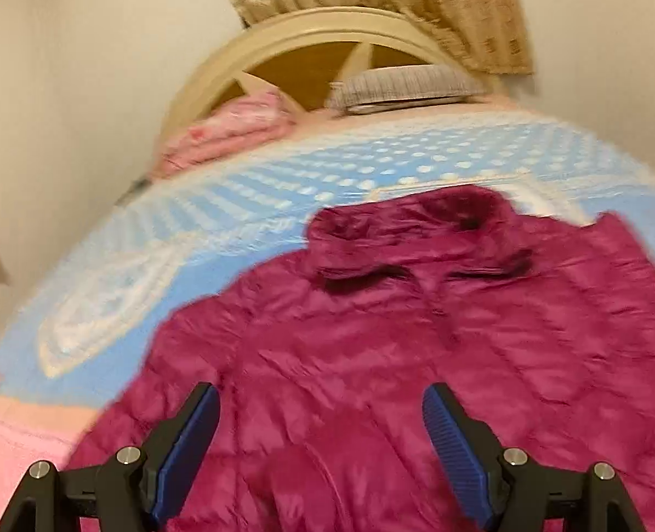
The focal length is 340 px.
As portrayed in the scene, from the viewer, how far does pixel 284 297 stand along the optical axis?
316mm

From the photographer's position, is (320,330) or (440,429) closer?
(440,429)

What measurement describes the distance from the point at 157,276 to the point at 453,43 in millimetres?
1600

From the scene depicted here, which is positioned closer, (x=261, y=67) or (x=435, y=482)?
(x=435, y=482)

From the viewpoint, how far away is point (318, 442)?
0.612ft

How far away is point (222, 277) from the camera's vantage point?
0.432 metres

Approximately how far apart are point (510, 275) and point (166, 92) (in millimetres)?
1884

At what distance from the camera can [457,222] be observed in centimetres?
38.0

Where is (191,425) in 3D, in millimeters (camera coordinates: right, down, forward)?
(-38, 44, 82)

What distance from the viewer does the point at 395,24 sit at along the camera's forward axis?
4.187ft

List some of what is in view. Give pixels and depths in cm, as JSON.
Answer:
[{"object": "magenta quilted puffer jacket", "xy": [426, 358], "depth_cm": 22.5}, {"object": "folded pink quilt", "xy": [229, 133], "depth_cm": 120.0}, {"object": "striped pillow", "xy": [404, 84], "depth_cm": 118.6}, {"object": "cream headboard", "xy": [316, 35], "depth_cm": 133.8}]

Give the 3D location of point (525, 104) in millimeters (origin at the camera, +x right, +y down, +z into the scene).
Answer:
(1053, -890, 1443)

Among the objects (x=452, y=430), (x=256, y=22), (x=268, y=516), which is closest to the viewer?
(x=452, y=430)

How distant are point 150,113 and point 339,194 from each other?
1.605m

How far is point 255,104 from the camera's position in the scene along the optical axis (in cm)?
137.2

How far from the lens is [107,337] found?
38.9 cm

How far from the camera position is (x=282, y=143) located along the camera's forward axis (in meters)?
1.107

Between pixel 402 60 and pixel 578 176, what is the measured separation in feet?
3.993
